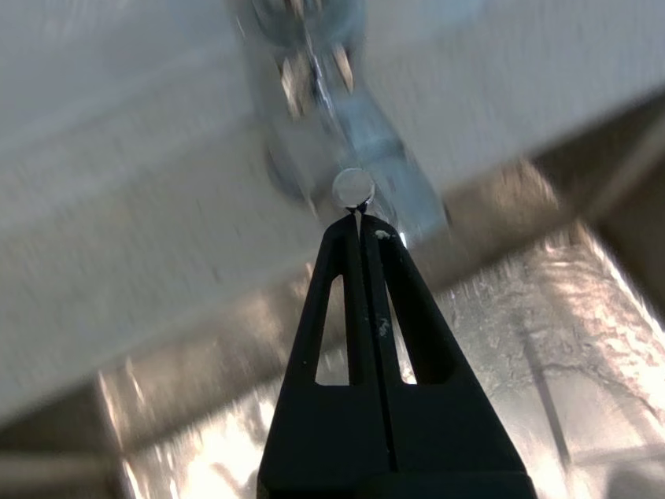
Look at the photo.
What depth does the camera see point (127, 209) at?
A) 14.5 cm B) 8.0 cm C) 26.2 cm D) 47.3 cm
C
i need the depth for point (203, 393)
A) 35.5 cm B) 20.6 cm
A
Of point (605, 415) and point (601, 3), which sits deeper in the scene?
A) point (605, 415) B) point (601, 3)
A
